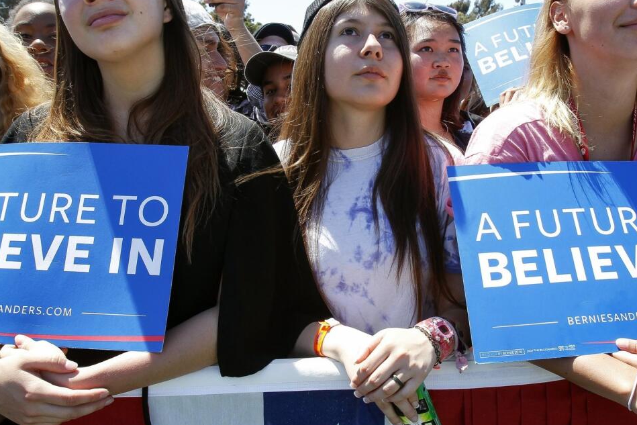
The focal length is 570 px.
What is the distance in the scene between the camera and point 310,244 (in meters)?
1.82

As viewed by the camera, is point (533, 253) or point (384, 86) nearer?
point (533, 253)

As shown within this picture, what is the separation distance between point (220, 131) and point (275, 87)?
1.62 metres

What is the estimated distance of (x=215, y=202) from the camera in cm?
165

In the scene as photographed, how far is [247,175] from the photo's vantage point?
1.69 m

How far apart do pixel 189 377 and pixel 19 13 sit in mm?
3103

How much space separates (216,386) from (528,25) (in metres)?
3.18

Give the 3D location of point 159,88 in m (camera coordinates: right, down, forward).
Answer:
(-0.52, -0.41, 1.86)

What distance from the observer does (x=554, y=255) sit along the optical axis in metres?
1.58

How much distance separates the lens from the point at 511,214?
5.33ft

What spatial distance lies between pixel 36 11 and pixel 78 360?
9.02ft

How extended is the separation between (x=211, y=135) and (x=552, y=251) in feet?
3.50

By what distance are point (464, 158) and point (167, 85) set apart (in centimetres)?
99

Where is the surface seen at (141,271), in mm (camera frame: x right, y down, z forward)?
(-480, 159, 1594)

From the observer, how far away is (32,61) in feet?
8.10

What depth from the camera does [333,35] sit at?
197 cm

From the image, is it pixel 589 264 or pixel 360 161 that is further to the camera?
pixel 360 161

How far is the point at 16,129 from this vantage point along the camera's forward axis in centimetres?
194

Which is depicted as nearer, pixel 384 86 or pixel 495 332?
pixel 495 332

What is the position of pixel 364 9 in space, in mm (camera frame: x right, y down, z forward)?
(162, -708, 1939)

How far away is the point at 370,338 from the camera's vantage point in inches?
60.9
